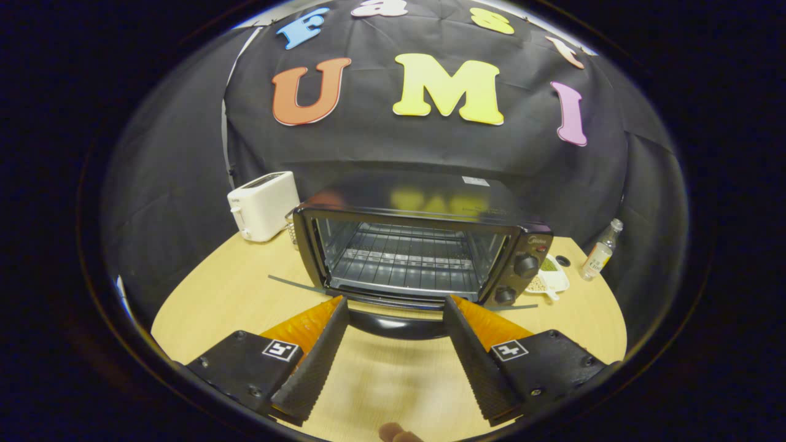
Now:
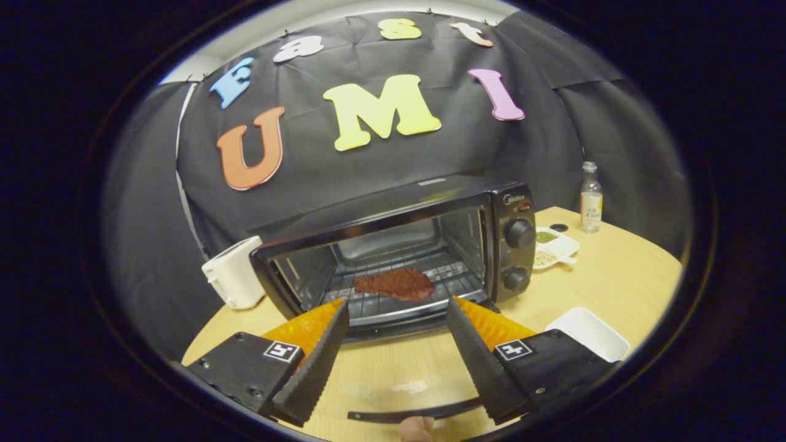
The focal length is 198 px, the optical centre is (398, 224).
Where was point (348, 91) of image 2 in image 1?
[422, 60]
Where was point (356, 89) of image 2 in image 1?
[431, 61]
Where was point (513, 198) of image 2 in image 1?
[537, 240]
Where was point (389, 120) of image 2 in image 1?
[454, 100]
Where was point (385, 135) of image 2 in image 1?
[446, 113]
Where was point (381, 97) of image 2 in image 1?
[453, 76]
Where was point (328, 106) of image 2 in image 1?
[397, 69]
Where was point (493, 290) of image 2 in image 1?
[484, 296]
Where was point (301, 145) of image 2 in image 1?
[359, 97]
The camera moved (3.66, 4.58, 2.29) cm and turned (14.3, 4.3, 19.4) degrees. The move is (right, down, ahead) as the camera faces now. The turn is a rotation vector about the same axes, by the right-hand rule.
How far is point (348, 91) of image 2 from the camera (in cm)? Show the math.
In image 1: (422, 60)
Lens distortion: too large to triangulate
Depth by eye: about 50.3 cm
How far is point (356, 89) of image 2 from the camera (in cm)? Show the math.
In image 1: (431, 61)
Lens distortion: too large to triangulate
Depth by eye: about 50.4 cm
